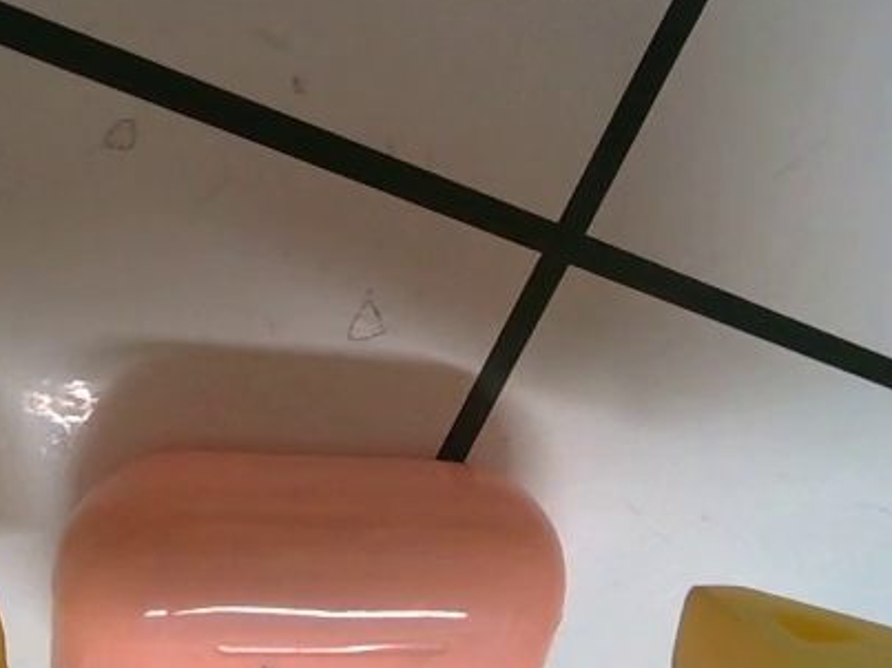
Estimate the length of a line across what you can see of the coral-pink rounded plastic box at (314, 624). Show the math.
Real span ≈ 5.8 cm
Endpoints: (52, 624), (558, 624)
Span in the image = 558 − 52 = 506 px
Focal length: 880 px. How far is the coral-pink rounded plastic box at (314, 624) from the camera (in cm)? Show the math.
Depth = focal length × real span / span in the image = 880 × 5.8 / 506 = 10.1 cm
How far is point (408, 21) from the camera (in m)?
0.091
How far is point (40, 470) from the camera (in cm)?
10.4
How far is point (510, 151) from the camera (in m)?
0.098
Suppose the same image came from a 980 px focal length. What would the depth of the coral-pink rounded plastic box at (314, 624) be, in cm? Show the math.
Depth = focal length × real span / span in the image = 980 × 5.8 / 506 = 11.2 cm
